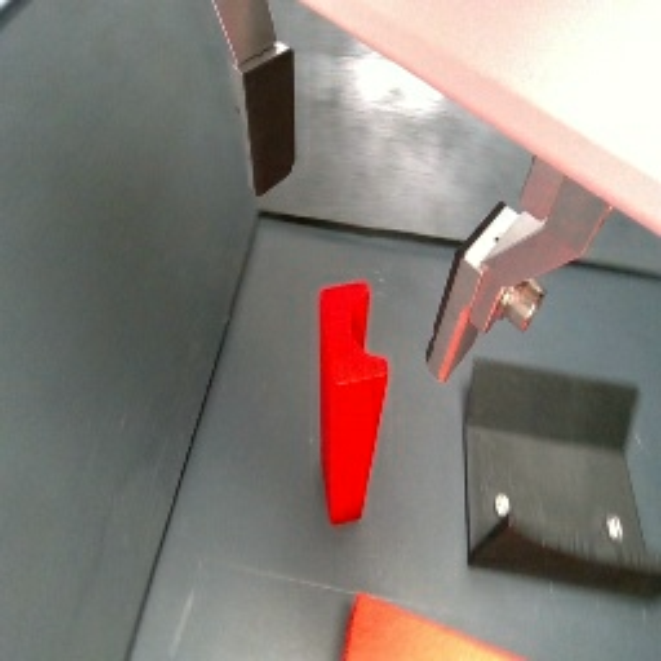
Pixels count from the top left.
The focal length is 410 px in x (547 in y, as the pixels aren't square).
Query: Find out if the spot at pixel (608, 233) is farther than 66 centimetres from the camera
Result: No.
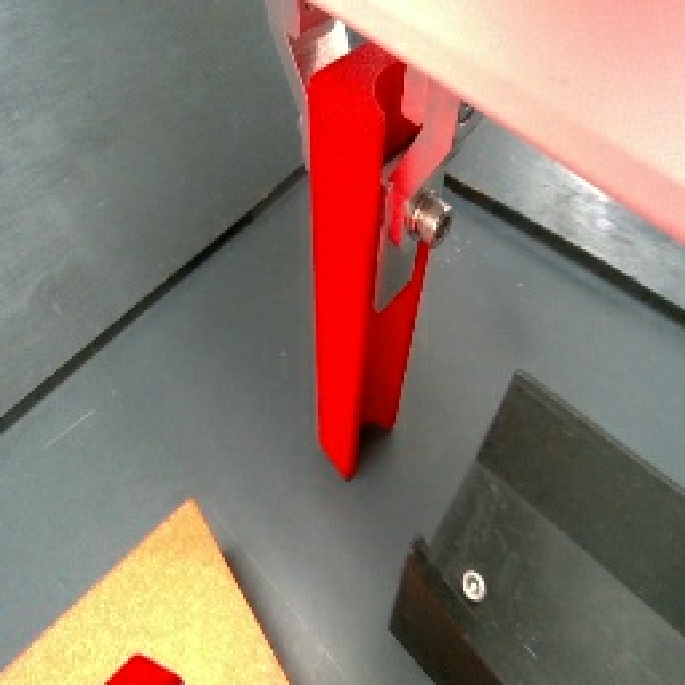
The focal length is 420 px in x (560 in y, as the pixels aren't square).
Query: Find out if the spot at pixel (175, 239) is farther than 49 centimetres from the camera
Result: No.
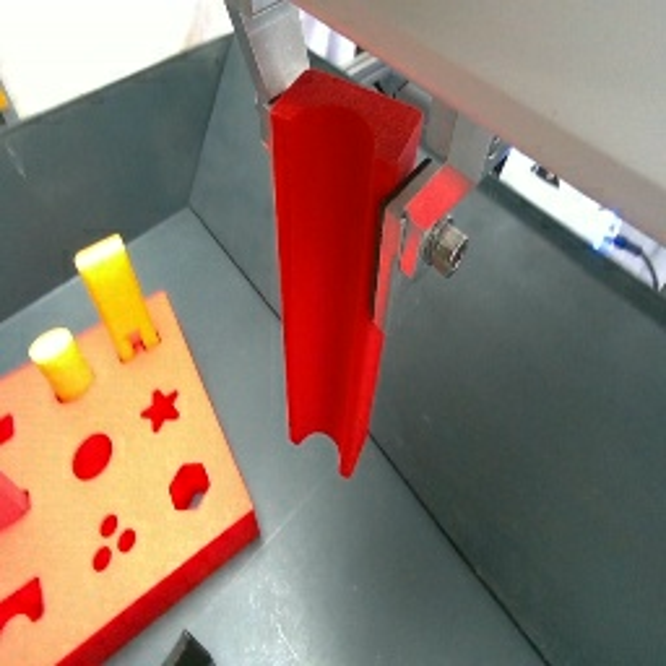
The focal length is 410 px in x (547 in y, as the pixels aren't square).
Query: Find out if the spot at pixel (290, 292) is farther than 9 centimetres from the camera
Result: Yes.
